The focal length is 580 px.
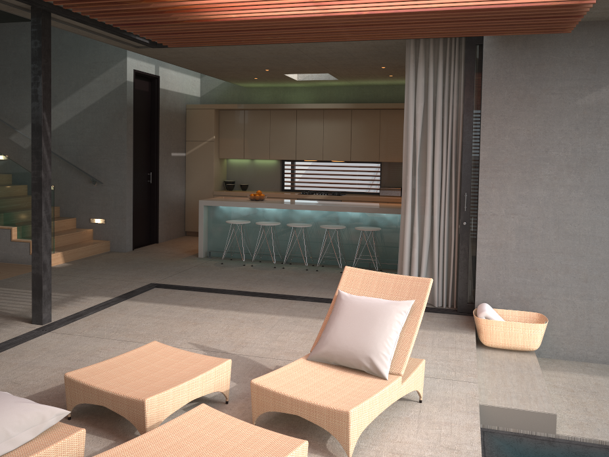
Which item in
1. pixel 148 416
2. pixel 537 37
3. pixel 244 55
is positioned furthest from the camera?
pixel 244 55

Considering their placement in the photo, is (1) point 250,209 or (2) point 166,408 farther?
(1) point 250,209

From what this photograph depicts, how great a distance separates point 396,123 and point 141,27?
605 centimetres

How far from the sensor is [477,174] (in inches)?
237

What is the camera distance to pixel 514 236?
5794mm

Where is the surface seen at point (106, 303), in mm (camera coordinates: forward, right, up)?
(6315, -2126, -800)

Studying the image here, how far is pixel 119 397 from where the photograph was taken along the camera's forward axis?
3387mm

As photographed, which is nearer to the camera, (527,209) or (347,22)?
(347,22)

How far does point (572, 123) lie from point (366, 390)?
3568mm

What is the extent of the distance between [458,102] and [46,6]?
13.7 feet

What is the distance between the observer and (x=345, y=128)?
10558mm

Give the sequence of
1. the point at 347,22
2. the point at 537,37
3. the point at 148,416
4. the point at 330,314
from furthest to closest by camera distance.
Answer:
the point at 537,37 → the point at 347,22 → the point at 330,314 → the point at 148,416

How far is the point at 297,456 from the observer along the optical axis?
110 inches

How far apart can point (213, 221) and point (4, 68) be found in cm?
456

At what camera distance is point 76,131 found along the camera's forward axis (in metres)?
9.49

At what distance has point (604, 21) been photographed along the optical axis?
5.34 metres

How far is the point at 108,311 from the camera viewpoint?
6.10 metres

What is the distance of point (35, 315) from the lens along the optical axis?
18.1 feet

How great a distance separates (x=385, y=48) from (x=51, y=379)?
5063mm

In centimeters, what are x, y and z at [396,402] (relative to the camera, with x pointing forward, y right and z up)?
(403, 62, -117)

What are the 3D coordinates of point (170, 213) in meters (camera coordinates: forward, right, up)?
(10.82, -2.50, 0.28)

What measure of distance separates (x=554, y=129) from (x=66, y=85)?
7592mm

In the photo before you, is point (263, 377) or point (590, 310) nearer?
point (263, 377)
